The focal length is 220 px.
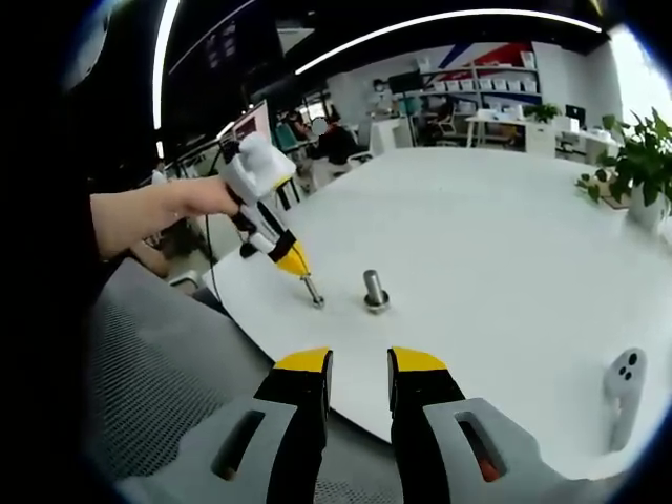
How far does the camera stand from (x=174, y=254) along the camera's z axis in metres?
2.770

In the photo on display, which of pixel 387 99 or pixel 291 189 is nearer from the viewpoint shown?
pixel 291 189

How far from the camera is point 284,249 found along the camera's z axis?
0.945ft

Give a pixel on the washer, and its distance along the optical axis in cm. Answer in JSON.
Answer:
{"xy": [315, 300], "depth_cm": 35.2}

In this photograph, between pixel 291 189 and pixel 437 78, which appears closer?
pixel 291 189

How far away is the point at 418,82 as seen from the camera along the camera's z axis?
3091mm

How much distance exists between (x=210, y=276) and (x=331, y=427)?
0.541 m

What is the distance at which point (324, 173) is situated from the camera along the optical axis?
8.339 ft

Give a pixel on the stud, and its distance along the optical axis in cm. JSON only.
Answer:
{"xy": [375, 291], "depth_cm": 29.8}

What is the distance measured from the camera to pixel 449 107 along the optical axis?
413.4 centimetres

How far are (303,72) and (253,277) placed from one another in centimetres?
628.3

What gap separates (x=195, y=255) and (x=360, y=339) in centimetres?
332.5

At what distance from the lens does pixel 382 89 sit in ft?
13.552

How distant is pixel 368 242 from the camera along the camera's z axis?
47.3 cm

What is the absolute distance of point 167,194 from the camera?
0.696ft

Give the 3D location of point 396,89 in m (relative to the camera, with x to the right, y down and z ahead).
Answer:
(0.845, -3.056, 3.348)

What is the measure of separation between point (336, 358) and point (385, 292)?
0.120 metres

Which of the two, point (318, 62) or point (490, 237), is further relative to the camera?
point (318, 62)

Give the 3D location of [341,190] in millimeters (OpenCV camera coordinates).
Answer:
(-38, -223, 807)
